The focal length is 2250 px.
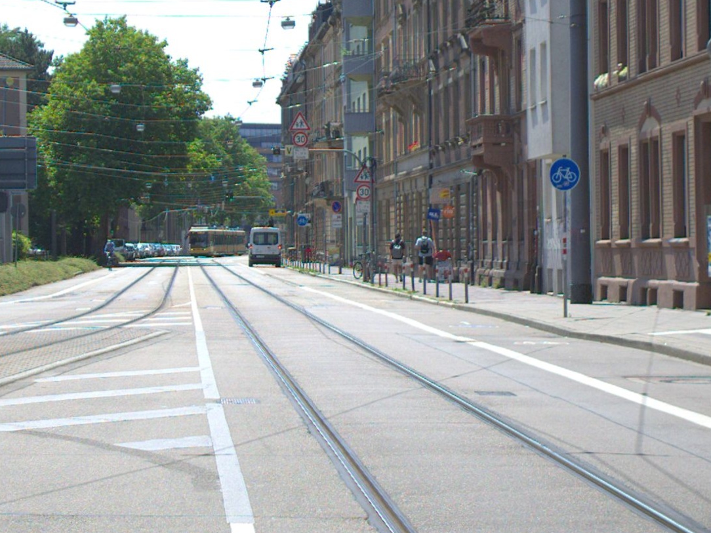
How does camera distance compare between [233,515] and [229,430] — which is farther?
[229,430]

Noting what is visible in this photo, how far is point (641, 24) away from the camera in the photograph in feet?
157

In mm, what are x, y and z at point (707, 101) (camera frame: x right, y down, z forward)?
(6411, -2996, 41329)

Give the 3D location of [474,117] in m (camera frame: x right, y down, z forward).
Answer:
(4.07, -5.07, 77.03)

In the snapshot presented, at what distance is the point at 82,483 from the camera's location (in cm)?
1382

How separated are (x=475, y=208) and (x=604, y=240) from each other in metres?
28.7

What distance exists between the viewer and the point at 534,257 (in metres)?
63.4

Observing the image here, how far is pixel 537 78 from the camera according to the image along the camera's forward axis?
6275 cm

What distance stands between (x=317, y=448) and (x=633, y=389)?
7386 mm

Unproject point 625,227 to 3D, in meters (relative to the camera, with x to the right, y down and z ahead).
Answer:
(5.98, -0.85, 50.16)

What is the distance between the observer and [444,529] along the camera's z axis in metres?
11.9

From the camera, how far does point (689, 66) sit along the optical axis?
4218 cm

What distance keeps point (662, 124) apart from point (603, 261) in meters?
4.13

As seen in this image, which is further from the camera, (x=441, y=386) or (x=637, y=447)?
(x=441, y=386)

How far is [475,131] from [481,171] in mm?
8331

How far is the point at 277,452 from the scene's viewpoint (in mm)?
15998

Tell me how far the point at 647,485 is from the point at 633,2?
34982 mm

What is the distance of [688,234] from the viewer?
43.2m

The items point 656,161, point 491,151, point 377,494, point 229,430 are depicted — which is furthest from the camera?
point 491,151

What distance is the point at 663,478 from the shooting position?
1433 cm

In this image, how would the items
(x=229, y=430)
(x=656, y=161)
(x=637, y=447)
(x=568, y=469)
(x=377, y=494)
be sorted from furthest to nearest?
(x=656, y=161) > (x=229, y=430) > (x=637, y=447) > (x=568, y=469) > (x=377, y=494)

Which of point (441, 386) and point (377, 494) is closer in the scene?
point (377, 494)

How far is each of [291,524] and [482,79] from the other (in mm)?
62441
